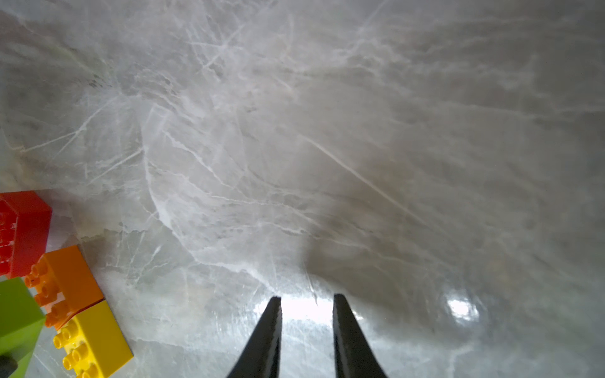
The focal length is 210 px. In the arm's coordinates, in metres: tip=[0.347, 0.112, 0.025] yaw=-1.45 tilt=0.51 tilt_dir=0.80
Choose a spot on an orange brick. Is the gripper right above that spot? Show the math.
Orange brick: at (61, 274)
Spot straight below the gripper: (313, 289)
Gap right in the image ≈ -0.191 m
Gap up in the image ≈ -0.015 m (as if seen from straight overhead; perspective puts the point's pixel above the landing spot)
Image right, in the arm's axes = (cos(yaw), sin(yaw)) = (cos(-1.45), sin(-1.45)) = (0.121, -0.993)
Image up, in the arm's axes = (-sin(yaw), cos(yaw)) = (0.993, 0.121)
Move = gap right × image right + gap up × image up = -0.191 × (0.121, -0.993) + (-0.015) × (0.993, 0.121) = (-0.038, 0.188) m
Target = tip + move = (0.347, 0.112) + (-0.038, 0.188) = (0.309, 0.300) m
Distance to move = √((-0.038)² + 0.188²) = 0.192 m
Lined up (within 0.02 m)? 0.192 ≥ 0.02, so no
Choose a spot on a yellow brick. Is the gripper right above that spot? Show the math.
Yellow brick: at (91, 339)
Spot straight below the gripper: (313, 289)
Gap right in the image ≈ -0.161 m
Gap up in the image ≈ -0.055 m
Image right, in the arm's axes = (cos(yaw), sin(yaw)) = (cos(-1.45), sin(-1.45)) = (0.121, -0.993)
Image up, in the arm's axes = (-sin(yaw), cos(yaw)) = (0.993, 0.121)
Move = gap right × image right + gap up × image up = -0.161 × (0.121, -0.993) + (-0.055) × (0.993, 0.121) = (-0.074, 0.153) m
Target = tip + move = (0.347, 0.112) + (-0.074, 0.153) = (0.273, 0.265) m
Distance to move = √((-0.074)² + 0.153²) = 0.170 m
Lined up (within 0.02 m)? 0.170 ≥ 0.02, so no
